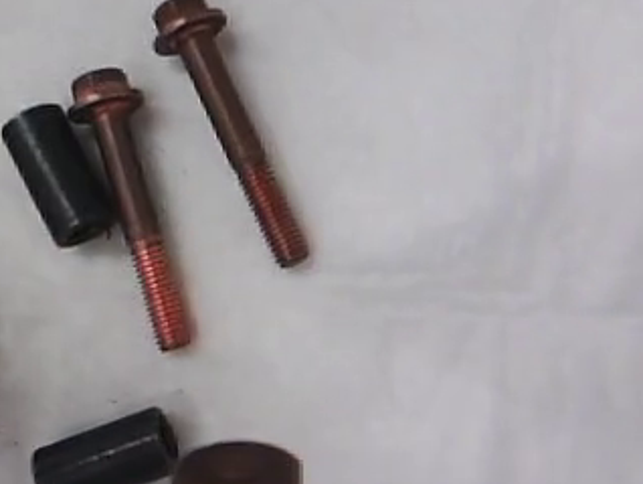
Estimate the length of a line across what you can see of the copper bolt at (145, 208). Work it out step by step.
True span: about 6.7 cm
Opposite edges: (93, 71), (187, 317)
Span in pixels = sqrt((187 - 93)^2 + (317 - 71)^2) = 263 px
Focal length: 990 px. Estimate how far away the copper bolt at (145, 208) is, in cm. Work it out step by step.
Distance from the camera = focal length * true span / span in pixels = 990 * 6.7 / 263 = 25.2 cm
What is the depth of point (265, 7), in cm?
26.4
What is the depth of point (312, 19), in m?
0.262
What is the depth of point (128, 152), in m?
0.256
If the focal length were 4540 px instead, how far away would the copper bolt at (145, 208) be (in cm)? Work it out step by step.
Distance from the camera = focal length * true span / span in pixels = 4540 * 6.7 / 263 = 115.7 cm
